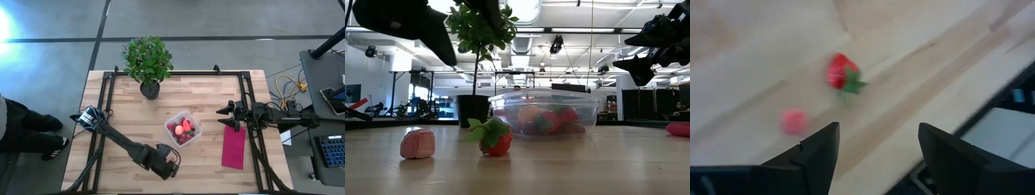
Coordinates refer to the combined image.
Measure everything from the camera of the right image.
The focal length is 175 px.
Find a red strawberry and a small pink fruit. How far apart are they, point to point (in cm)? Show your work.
Red strawberry: at (842, 73), depth ≈ 19.5 cm
Small pink fruit: at (793, 121), depth ≈ 18.4 cm
Offset in the image plane ≈ 7.3 cm
Depth offset = 19.5 - 18.4 = 1.1 cm
Distance = √(offset in the image plane² + depth offset²) = √(7.3² + 1.1²) = 7.4 cm
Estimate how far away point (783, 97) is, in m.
0.180
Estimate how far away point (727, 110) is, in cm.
16.0
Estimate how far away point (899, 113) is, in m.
0.235
